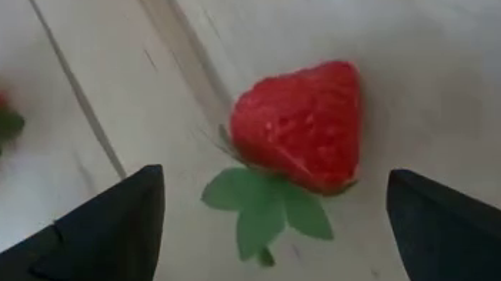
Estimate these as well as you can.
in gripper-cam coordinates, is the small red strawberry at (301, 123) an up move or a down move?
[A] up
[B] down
A
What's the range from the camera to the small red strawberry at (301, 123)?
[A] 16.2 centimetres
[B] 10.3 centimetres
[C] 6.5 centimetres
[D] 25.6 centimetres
B
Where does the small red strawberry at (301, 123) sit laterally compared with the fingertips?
Right by 0.5 centimetres
